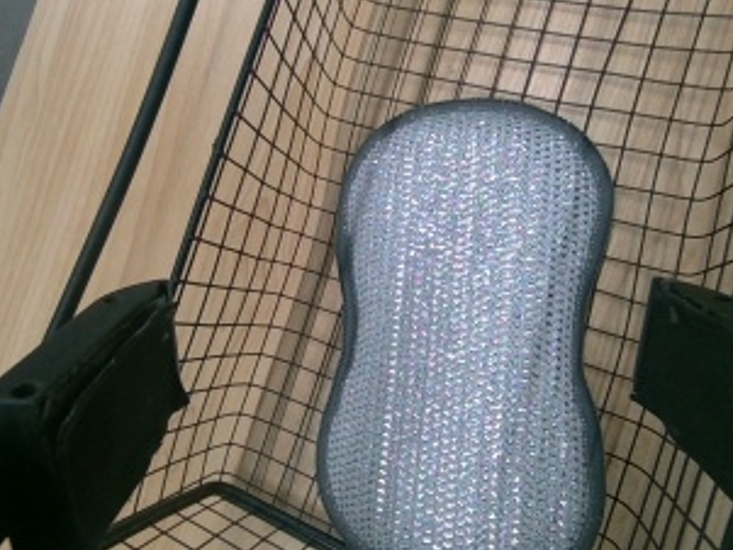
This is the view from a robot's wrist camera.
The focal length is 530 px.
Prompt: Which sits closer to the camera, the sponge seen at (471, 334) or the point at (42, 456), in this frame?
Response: The point at (42, 456)

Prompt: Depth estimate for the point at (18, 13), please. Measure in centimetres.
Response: 106.9 centimetres

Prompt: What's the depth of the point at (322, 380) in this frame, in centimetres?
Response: 22.0 centimetres

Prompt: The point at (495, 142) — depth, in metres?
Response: 0.189 metres

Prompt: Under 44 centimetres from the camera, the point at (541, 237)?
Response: Yep

